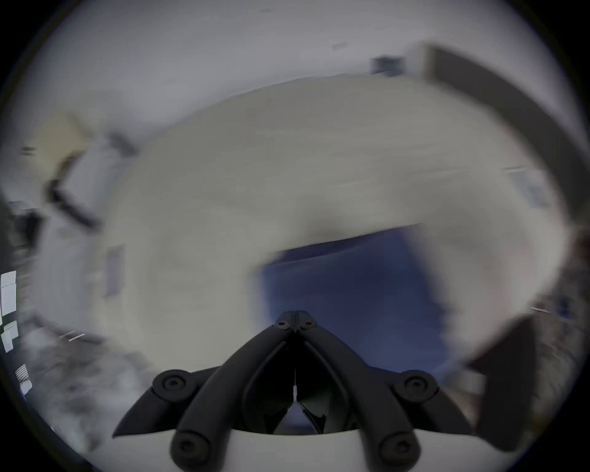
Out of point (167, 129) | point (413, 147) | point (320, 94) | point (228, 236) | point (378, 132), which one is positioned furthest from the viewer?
point (167, 129)

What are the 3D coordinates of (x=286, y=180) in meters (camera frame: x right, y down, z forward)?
(-0.016, -0.106, 0.320)

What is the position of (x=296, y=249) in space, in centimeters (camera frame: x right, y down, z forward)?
(0.2, 1.9, 25.6)

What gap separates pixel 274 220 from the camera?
0.298 meters

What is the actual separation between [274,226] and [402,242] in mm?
198

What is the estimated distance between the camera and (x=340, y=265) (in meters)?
0.217

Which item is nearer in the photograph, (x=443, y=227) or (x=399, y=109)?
(x=443, y=227)

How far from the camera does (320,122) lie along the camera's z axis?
346mm

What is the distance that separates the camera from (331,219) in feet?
0.805

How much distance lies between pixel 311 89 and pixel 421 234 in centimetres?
58.0

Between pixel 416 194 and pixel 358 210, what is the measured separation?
8.6 cm

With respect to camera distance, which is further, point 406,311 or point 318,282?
point 318,282

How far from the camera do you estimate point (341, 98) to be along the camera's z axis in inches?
13.92

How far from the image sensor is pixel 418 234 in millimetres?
179

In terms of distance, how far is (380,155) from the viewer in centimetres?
24.2

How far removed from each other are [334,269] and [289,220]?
0.111 metres

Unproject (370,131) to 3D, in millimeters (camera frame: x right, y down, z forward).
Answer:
(141, -199, 270)

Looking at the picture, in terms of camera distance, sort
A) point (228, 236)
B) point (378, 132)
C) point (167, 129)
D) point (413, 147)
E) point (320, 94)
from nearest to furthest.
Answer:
point (413, 147) < point (378, 132) < point (228, 236) < point (320, 94) < point (167, 129)

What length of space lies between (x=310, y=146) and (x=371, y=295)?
29.5 cm

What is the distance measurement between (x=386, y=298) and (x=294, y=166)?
278 millimetres

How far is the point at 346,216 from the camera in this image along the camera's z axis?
0.235 m

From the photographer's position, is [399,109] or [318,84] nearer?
[399,109]
